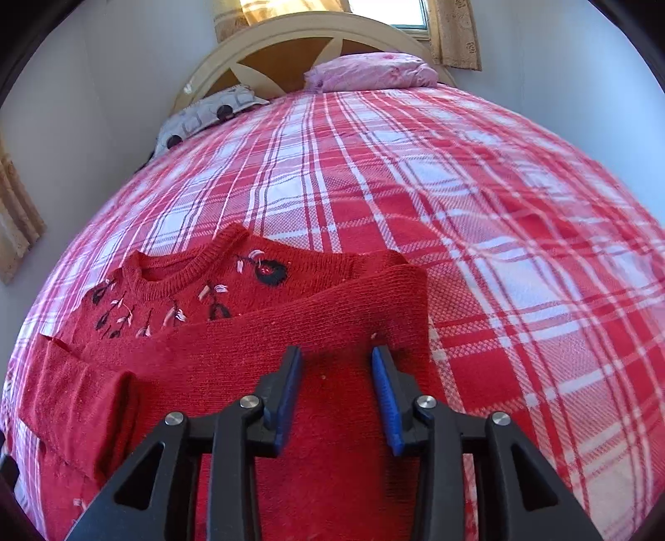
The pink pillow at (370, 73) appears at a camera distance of seven hundred seventy-one millimetres.
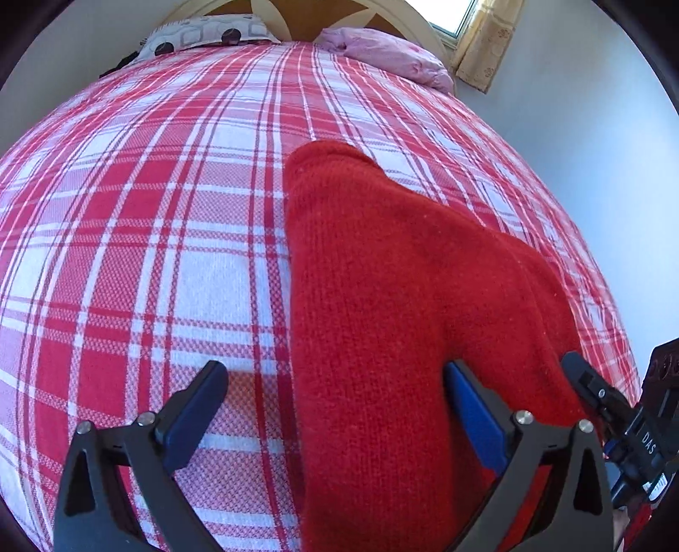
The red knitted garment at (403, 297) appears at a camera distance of one hundred five millimetres.
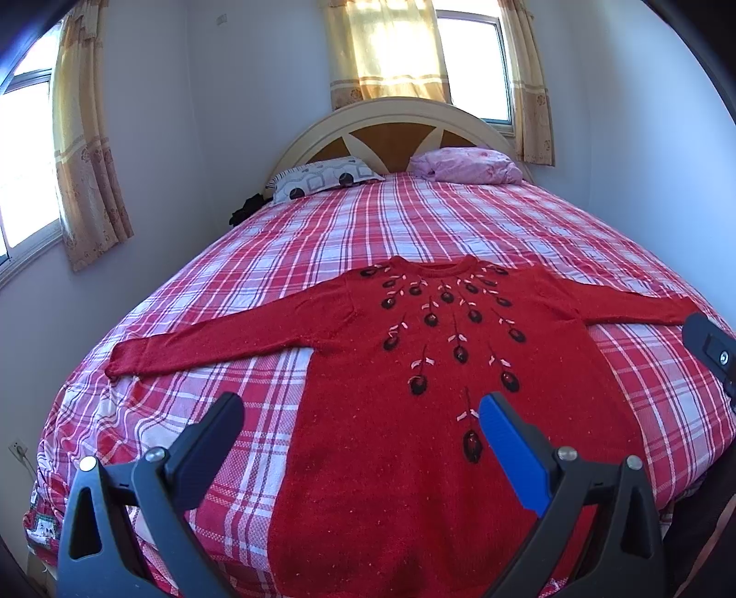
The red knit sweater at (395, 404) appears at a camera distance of two hundred seventy millimetres.
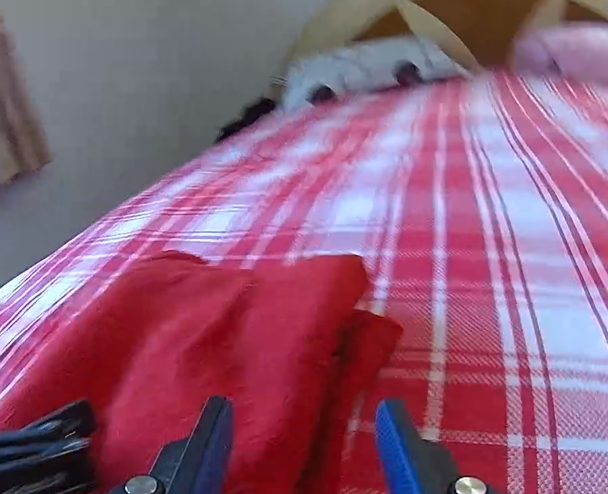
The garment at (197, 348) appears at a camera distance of one hundred eighty-nine millimetres.
